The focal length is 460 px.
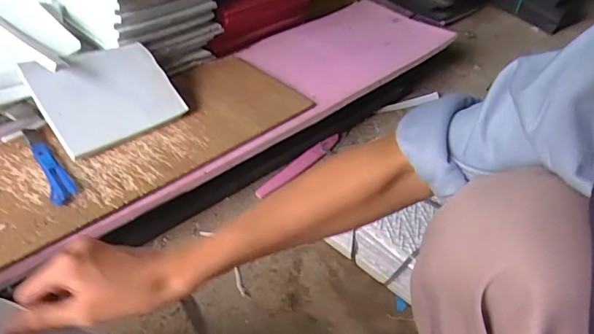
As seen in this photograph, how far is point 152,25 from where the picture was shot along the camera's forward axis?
818 mm

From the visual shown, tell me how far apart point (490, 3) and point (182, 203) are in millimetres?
1206

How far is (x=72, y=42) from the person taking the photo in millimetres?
759

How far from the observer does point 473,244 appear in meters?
0.24

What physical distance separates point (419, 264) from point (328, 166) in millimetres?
105

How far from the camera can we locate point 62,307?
1.029ft

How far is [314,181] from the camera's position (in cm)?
35.2

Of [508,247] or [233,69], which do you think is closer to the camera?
[508,247]

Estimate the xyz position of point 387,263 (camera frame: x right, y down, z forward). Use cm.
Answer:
(12.6, 13.5, 63.8)

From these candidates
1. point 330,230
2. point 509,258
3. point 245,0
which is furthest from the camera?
point 245,0

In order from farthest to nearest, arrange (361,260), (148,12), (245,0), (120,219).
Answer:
1. (245,0)
2. (148,12)
3. (361,260)
4. (120,219)

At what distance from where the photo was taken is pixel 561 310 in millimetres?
222

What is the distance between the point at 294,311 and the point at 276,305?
1.01 inches

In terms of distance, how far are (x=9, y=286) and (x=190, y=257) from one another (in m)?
0.33

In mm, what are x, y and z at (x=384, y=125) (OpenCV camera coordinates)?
(184, -89, 965)

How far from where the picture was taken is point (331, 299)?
0.65 m

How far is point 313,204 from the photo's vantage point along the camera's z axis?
354 mm

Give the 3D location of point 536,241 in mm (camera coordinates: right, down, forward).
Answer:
(121, 37, 231)

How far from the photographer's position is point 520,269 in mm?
226

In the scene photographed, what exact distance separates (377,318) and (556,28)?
1.33 meters

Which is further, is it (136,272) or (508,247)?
(136,272)

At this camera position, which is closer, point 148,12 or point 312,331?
point 312,331

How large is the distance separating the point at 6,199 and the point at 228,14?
550 mm
